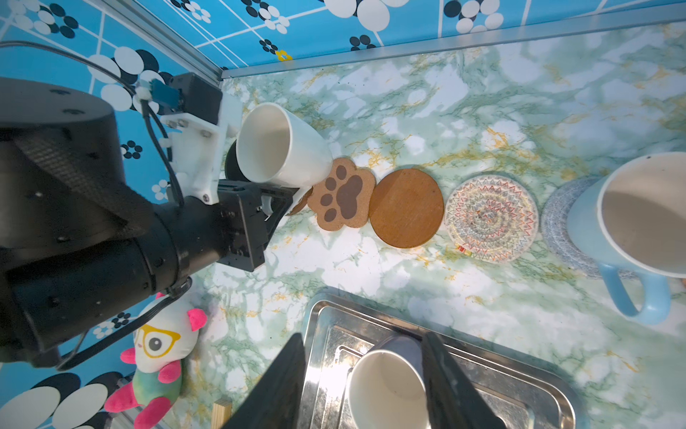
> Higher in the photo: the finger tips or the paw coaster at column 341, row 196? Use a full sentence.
The paw coaster at column 341, row 196 is higher in the photo.
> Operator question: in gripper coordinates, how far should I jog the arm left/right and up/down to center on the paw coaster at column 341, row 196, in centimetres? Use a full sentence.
Aligning the claw with the paw coaster at column 341, row 196 in the gripper frame takes 2.6 centimeters to the left and 7.2 centimeters down.
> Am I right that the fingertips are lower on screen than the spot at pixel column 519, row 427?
No.
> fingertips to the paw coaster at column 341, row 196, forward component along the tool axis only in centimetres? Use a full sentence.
For the fingertips to be even with the paw coaster, the arm must advance 30.3 centimeters.
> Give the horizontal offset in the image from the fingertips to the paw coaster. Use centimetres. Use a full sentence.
The lateral offset of the paw coaster from the gripper fingertips is 2.6 centimeters to the left.
